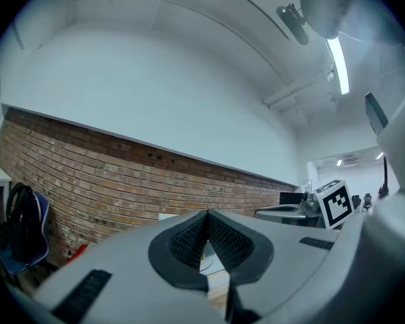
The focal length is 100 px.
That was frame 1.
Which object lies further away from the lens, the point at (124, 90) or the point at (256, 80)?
point at (256, 80)
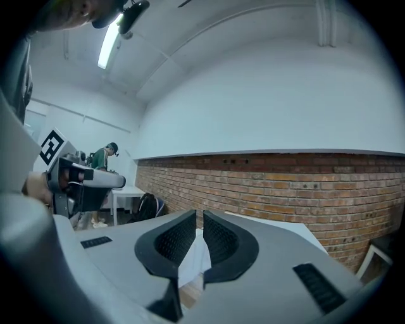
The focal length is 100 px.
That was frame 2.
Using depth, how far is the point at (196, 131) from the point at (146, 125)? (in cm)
161
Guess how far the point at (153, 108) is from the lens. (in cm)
196
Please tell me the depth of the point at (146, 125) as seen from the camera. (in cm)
192
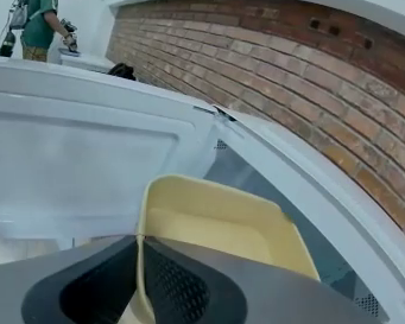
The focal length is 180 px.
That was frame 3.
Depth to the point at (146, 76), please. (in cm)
121
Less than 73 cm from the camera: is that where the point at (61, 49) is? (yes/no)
No
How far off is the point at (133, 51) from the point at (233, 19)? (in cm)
104
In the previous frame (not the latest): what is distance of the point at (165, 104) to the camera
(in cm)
157
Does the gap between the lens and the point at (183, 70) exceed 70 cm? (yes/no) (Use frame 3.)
Yes
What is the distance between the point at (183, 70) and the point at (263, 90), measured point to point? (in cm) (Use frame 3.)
50
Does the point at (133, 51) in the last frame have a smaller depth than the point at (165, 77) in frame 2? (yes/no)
Yes
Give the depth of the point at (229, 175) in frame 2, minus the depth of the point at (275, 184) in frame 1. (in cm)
-85
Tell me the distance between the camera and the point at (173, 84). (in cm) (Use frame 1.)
81
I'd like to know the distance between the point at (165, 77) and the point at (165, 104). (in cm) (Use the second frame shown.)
71
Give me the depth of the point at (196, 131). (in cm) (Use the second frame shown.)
97
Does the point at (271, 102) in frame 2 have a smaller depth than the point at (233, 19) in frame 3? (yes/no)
Yes
